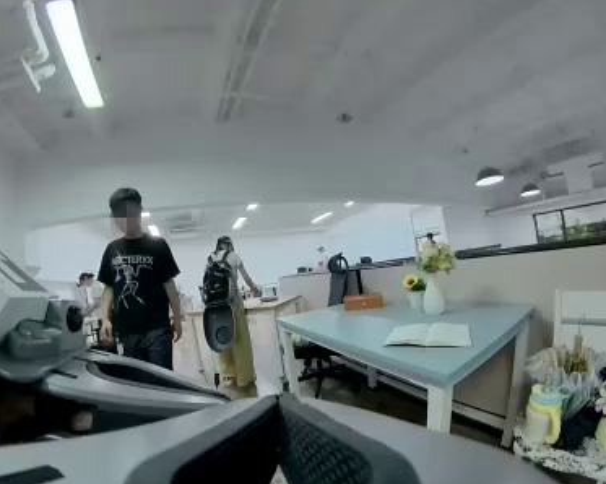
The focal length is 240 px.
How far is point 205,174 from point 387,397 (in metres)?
3.259

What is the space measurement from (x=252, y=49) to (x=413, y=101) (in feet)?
9.104

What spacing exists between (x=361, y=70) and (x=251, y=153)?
1.898 m

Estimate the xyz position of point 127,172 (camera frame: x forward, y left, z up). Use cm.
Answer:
(268.8, 222.5, 95.3)

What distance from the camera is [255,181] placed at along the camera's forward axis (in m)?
3.418

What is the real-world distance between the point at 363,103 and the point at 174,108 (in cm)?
279.5

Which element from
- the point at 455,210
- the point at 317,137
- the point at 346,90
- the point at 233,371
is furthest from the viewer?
the point at 455,210

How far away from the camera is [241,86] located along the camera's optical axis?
2.766m

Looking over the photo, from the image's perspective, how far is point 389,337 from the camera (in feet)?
2.786

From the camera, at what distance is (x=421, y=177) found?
15.131 feet

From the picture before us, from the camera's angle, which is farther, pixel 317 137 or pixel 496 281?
pixel 317 137

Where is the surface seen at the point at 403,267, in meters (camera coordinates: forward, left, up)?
(1.613, -0.687, -0.161)

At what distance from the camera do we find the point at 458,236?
5.314m

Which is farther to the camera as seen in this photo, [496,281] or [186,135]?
[186,135]

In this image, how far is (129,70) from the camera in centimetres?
198.1

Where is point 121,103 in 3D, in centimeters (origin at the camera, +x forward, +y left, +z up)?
(233.4, 212.1, 174.9)

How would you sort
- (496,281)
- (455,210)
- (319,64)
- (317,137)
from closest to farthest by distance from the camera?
(496,281) → (319,64) → (317,137) → (455,210)

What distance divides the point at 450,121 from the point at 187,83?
4499 mm

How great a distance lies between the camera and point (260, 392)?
197.8 centimetres

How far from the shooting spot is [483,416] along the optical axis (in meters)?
1.061

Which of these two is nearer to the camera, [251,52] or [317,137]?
[251,52]

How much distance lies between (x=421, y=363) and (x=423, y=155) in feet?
16.363

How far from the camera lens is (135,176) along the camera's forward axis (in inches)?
107.64
